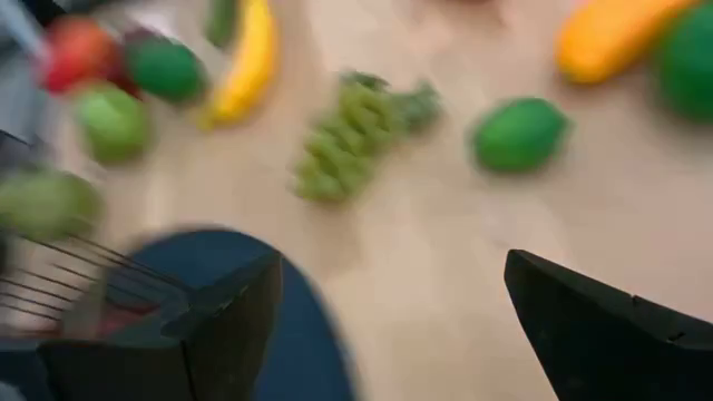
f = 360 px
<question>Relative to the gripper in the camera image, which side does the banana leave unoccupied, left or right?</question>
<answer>right</answer>
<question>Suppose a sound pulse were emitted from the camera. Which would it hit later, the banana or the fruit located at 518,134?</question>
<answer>the banana</answer>
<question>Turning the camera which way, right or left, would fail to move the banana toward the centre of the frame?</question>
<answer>right</answer>
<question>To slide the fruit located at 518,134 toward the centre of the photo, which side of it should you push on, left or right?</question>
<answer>right</answer>
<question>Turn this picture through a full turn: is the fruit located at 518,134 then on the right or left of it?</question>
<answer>right</answer>
